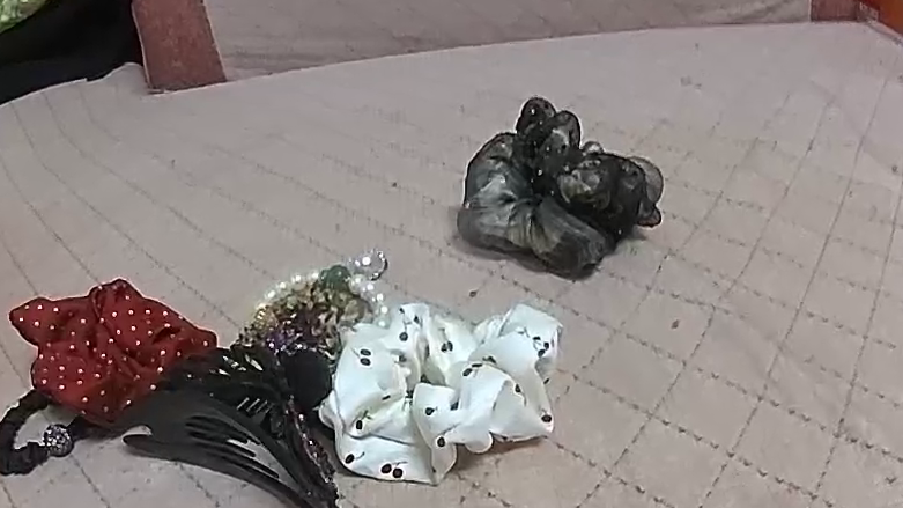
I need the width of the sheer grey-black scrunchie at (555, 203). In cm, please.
Approx. 8.4 centimeters
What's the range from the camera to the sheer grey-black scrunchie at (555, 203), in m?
Approx. 0.325 meters
